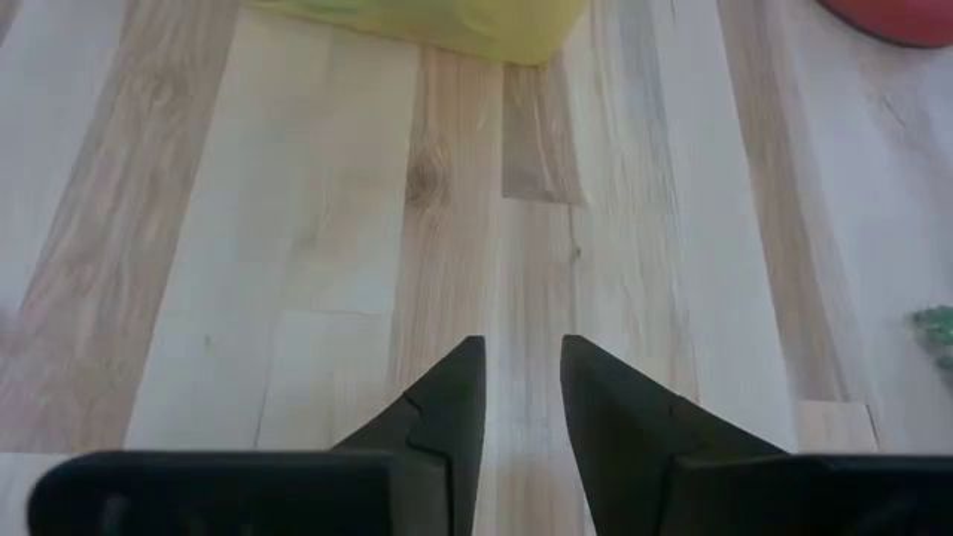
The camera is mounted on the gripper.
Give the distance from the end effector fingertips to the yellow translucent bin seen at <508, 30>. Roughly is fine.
7 inches.

